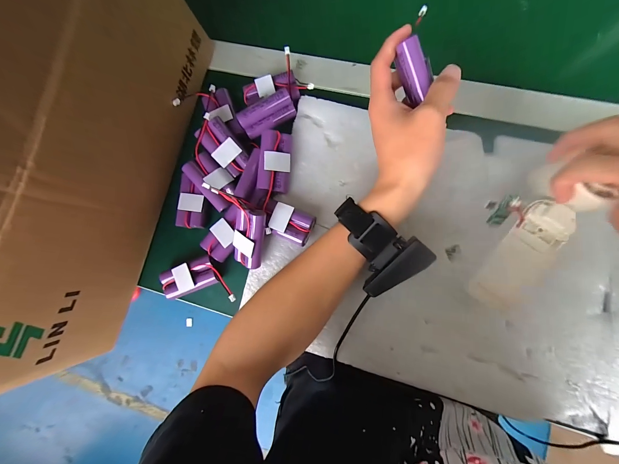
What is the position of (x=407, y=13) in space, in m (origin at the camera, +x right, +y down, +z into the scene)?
(0.288, -0.644, 0.775)

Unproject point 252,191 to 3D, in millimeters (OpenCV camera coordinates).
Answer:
(-65, -46, 298)

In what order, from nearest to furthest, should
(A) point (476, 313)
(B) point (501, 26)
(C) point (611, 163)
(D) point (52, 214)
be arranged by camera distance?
(C) point (611, 163) → (D) point (52, 214) → (A) point (476, 313) → (B) point (501, 26)

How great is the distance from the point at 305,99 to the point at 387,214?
18.2 cm

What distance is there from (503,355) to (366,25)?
2.992 ft

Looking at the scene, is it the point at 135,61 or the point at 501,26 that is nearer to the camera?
the point at 135,61

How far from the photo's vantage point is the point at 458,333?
0.27m

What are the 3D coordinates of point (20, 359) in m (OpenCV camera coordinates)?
(-0.236, 0.104, 0.214)

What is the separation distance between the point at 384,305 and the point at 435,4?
35.96 inches

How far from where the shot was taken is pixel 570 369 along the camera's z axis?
9.97 inches

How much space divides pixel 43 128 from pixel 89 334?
209 millimetres

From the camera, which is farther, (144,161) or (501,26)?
(501,26)

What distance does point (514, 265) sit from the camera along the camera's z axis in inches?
9.81

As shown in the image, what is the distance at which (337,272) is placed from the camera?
0.774ft

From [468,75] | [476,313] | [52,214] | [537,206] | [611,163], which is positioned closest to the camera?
[611,163]

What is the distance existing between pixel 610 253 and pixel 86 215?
50.0 centimetres

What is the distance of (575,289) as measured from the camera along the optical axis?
0.26 m

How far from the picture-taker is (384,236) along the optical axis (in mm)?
226

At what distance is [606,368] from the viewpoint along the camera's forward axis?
9.85 inches

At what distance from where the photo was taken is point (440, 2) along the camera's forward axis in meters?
0.75

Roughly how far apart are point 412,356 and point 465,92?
0.30 metres

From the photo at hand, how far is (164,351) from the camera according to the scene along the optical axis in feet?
3.82

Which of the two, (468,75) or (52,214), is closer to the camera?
(52,214)
